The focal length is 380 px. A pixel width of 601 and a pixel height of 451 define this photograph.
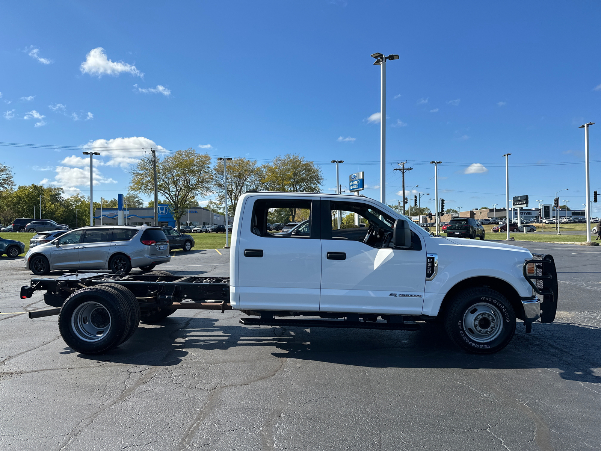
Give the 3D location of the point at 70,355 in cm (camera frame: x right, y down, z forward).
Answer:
(-301, 170, 499)

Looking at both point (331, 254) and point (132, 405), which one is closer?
point (132, 405)

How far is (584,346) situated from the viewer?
17.0 feet

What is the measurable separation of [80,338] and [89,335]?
0.42 ft

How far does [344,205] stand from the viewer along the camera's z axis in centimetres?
505

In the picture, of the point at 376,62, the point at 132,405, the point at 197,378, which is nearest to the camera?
the point at 132,405

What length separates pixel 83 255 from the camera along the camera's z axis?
1293cm

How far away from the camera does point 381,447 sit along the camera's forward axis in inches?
113

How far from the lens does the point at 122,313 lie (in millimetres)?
4855

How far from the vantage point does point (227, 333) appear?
5961mm

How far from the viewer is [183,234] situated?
82.2 ft

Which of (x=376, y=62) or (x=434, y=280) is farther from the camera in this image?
(x=376, y=62)

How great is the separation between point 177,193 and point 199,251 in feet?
100

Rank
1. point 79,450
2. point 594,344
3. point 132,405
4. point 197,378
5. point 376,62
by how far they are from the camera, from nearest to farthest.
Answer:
point 79,450 < point 132,405 < point 197,378 < point 594,344 < point 376,62

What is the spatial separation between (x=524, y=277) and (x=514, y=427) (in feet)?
7.14

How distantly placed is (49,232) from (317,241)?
23583 mm

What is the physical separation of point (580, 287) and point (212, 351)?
9770mm

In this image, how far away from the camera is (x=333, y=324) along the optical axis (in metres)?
4.78

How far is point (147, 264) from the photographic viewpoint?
43.1ft

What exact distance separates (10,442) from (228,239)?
1437 inches

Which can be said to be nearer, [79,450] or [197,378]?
[79,450]

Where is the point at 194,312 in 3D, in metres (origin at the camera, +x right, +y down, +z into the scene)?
(-2.09, 1.71, 7.51)

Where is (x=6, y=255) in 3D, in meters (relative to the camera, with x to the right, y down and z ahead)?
(-16.97, 1.75, 22.06)
